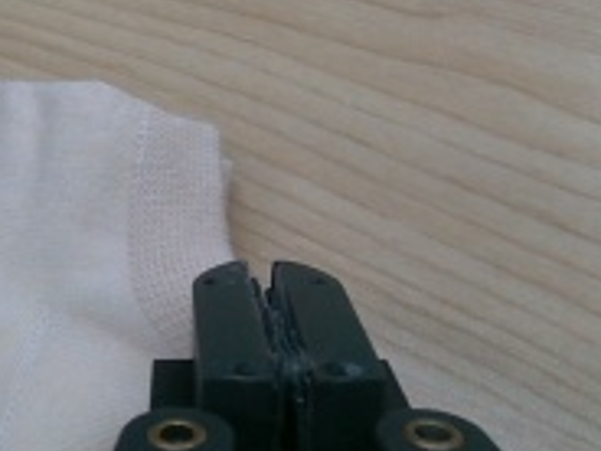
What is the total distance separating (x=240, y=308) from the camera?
8.8 centimetres

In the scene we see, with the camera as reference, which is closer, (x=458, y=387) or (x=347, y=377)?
(x=347, y=377)

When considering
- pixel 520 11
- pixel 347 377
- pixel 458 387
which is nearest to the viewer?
pixel 347 377

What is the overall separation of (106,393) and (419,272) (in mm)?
63

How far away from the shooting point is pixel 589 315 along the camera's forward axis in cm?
13.2

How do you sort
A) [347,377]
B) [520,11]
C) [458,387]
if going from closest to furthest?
[347,377]
[458,387]
[520,11]

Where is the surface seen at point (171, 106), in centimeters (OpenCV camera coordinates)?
(-3.1, -2.8, 16.7)

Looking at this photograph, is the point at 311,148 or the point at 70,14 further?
the point at 70,14

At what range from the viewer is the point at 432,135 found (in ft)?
0.515

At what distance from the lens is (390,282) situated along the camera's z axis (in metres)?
0.137

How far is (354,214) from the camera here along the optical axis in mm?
146

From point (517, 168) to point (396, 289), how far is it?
37mm

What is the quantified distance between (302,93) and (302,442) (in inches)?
4.16

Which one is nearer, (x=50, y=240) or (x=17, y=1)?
(x=50, y=240)

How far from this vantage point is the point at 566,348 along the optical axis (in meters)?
0.128

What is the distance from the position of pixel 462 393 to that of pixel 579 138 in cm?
6.2

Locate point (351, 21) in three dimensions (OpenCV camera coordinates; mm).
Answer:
(11, -49, 179)

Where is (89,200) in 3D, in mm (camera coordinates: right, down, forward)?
(-41, -5, 134)

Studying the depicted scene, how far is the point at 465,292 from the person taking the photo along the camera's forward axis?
0.443 feet

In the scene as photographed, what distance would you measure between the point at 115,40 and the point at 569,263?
119mm

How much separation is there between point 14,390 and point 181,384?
1.84 inches

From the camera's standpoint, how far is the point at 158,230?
0.413ft

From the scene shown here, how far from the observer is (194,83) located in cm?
17.1
